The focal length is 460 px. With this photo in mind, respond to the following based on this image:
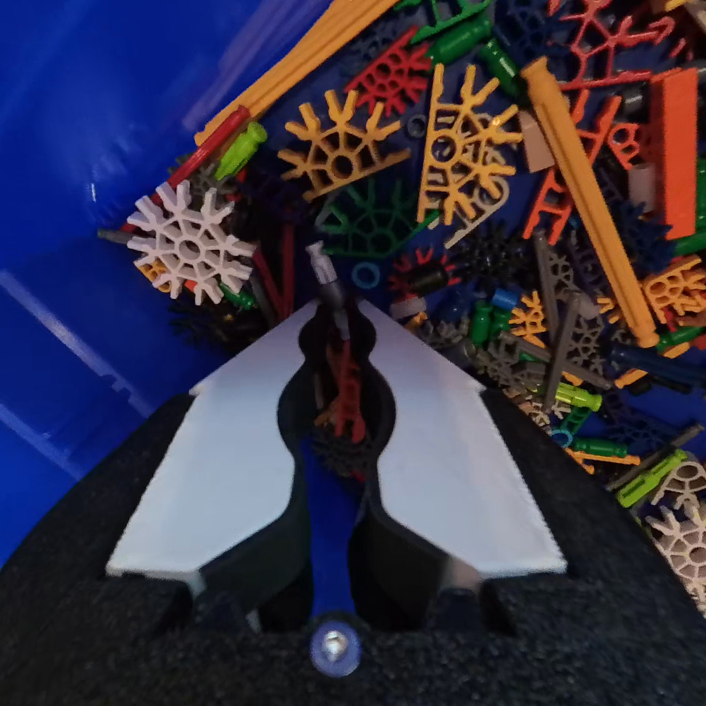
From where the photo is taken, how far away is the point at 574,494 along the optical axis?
0.074 meters

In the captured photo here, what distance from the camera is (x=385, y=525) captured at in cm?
7.0

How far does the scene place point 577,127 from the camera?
0.120 m

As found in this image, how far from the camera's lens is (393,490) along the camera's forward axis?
0.075 m

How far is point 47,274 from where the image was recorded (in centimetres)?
12.7

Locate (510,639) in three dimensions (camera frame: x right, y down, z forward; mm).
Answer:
(18, 32, 52)

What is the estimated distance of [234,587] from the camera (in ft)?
0.214

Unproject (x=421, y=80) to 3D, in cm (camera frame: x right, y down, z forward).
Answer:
(1.7, -6.8, 11.5)

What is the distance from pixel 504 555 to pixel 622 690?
0.018 meters

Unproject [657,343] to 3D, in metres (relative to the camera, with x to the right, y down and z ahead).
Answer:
(0.089, -0.003, 0.137)

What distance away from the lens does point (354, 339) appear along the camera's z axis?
0.140 meters

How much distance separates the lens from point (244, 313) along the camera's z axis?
0.529 feet

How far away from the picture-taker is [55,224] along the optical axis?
11.8 centimetres
